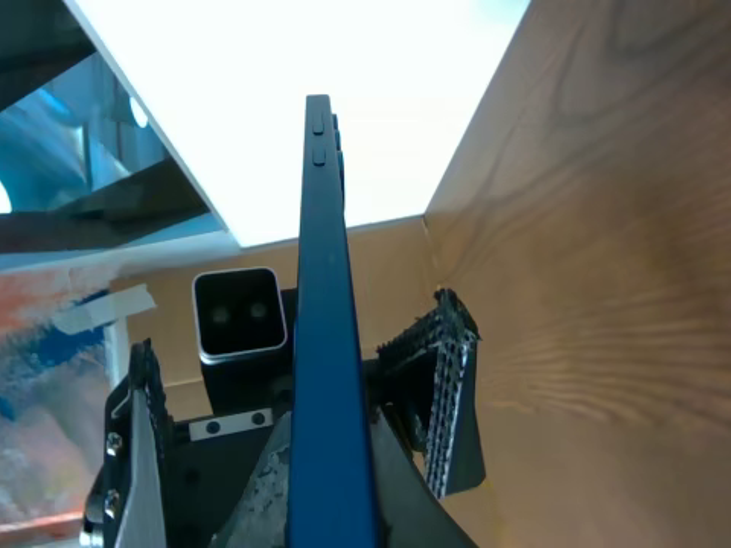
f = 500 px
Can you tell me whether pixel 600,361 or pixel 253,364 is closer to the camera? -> Pixel 253,364
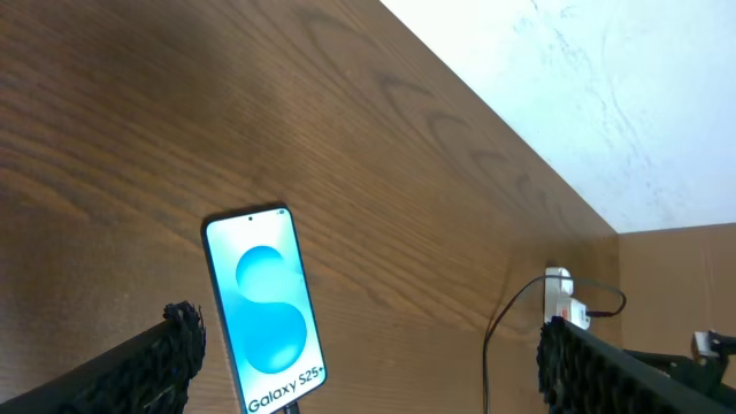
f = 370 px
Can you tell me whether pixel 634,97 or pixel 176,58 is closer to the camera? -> Pixel 176,58
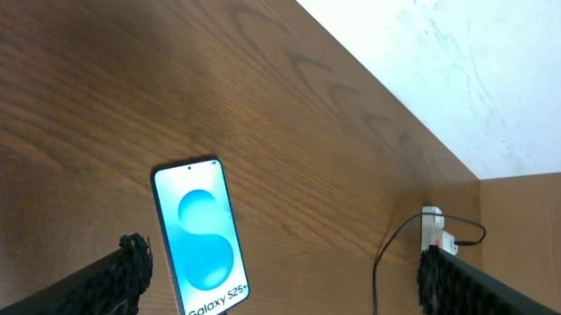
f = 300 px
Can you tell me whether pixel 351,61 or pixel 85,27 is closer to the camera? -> Pixel 85,27
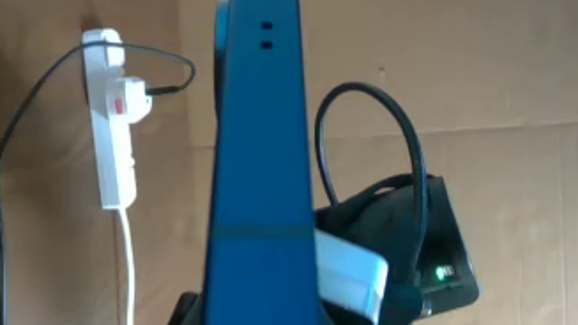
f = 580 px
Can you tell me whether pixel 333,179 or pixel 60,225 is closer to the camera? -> Pixel 60,225
